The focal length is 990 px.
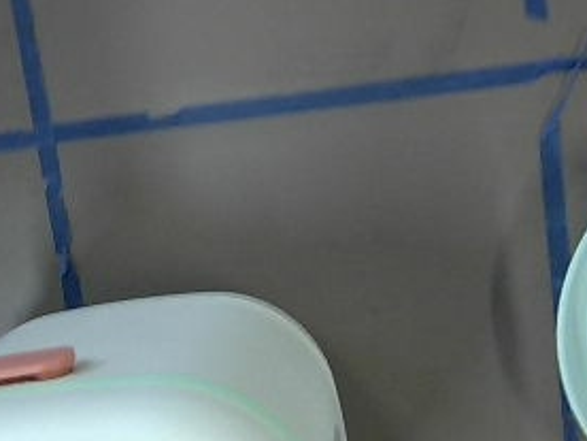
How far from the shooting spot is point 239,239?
0.49m

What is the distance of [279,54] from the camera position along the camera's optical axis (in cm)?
47.1

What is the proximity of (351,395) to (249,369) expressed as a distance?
0.444ft

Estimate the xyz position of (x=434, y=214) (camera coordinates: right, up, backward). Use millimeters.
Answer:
(68, 3, -479)

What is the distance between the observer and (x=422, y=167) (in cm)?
47.5

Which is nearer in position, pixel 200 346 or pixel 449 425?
pixel 200 346

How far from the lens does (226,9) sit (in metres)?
0.47

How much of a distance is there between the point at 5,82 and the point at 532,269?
27.4 centimetres

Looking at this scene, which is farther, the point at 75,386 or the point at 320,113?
the point at 320,113

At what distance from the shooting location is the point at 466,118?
46.7 centimetres

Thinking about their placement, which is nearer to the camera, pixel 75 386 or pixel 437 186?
pixel 75 386

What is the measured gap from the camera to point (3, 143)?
49.5cm

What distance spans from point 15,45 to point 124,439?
23.5 centimetres

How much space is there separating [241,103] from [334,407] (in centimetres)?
15.1

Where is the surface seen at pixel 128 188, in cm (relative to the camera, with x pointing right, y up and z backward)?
(-8.2, 1.6, -49.3)

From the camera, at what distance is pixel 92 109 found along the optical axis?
0.49 meters

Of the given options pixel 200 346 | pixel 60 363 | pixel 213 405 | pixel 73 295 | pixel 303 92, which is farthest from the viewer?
pixel 73 295

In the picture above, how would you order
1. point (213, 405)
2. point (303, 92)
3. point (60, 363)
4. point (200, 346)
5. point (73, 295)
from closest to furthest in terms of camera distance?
point (213, 405) < point (60, 363) < point (200, 346) < point (303, 92) < point (73, 295)

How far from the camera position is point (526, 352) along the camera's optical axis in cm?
48.8

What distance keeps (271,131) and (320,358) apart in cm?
11.2

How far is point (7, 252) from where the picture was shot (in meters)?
0.51

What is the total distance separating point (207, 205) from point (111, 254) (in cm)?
5.6

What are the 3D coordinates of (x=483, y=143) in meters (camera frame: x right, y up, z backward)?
(0.090, 0.036, -0.469)
